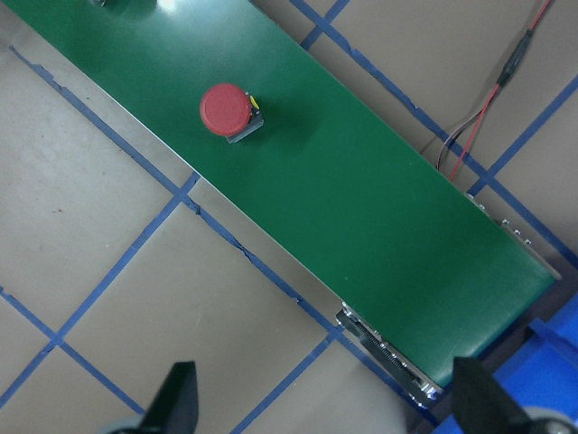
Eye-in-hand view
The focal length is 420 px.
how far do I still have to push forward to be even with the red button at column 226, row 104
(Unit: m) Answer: 0.180
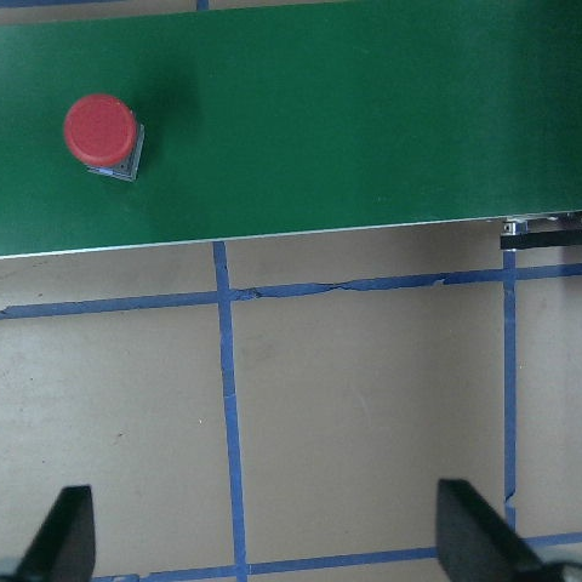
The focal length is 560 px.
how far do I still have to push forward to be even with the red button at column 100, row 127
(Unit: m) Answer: 0.167
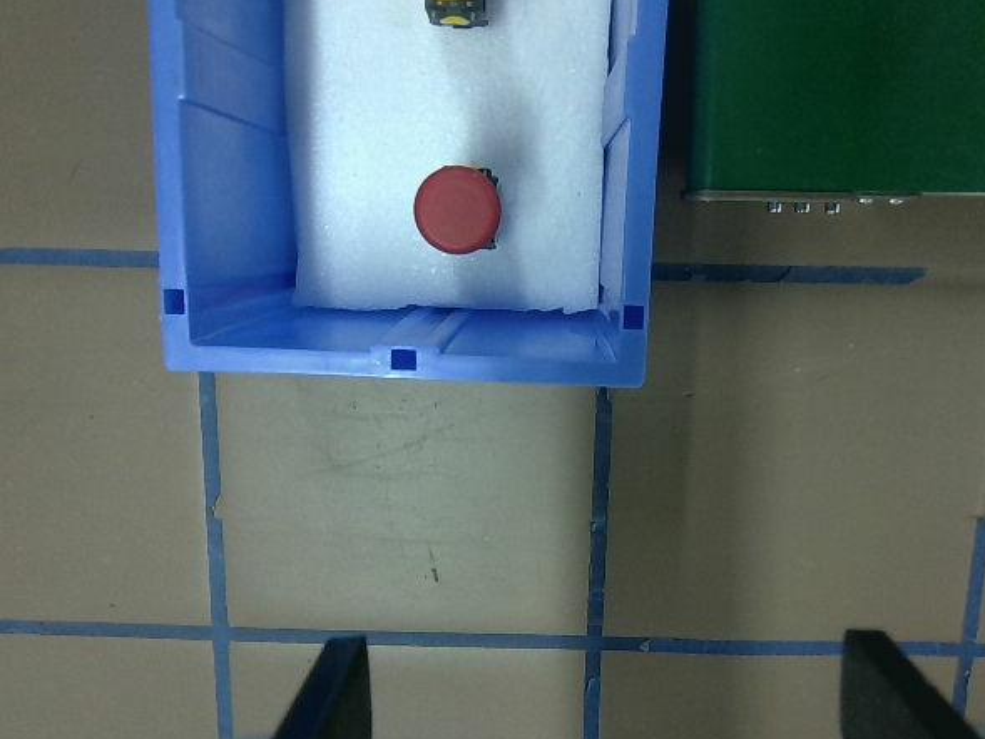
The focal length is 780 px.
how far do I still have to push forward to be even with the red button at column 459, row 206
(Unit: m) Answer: 0.189
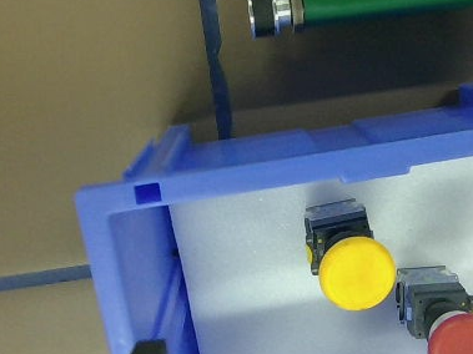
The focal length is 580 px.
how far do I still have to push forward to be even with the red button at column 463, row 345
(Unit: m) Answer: 0.146
